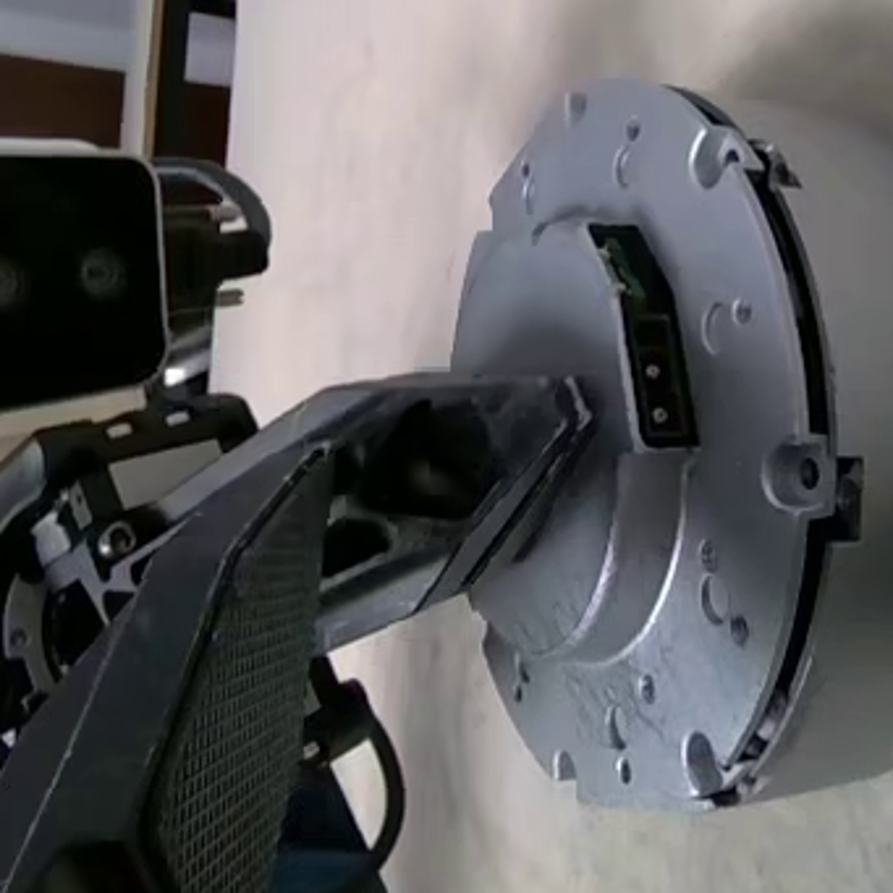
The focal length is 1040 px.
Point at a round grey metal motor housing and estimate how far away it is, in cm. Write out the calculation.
Location: (750, 608)
Edges: (713, 106), (762, 795)
Size in the image = sqrt((762 - 713)^2 + (795 - 106)^2) = 691 px
True size: about 6.9 cm
Distance from the camera = focal length * true size / size in the image = 1040 * 6.9 / 691 = 10.4 cm
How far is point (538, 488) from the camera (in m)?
0.12
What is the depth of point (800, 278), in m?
0.10
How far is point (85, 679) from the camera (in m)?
0.07
